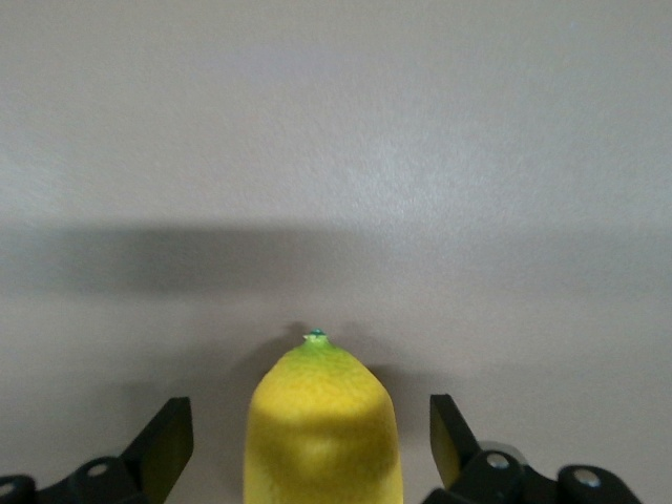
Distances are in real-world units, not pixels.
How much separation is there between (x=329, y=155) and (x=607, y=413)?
0.569 feet

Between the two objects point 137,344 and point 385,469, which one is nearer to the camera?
point 385,469

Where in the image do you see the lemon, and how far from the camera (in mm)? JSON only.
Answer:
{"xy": [322, 431], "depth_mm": 128}

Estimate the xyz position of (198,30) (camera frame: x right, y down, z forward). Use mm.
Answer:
(-57, -91, 164)

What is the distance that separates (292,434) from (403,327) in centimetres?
7.0

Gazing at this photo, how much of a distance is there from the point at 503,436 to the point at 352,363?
89 millimetres

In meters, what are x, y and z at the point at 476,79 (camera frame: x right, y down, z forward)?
(0.058, -0.074, 0.172)

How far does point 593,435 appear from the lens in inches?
7.38

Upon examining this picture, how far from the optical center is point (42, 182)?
0.165m

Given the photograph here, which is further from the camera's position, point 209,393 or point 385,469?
point 209,393

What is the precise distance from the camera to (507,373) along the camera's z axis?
7.19 inches

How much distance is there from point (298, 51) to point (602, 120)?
0.441ft

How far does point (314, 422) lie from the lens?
12.9 centimetres

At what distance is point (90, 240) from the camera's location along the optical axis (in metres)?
0.168

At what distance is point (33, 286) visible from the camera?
168 mm

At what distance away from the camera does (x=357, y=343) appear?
17.8 centimetres

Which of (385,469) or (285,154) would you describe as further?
(285,154)

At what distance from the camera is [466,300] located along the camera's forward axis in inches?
7.04
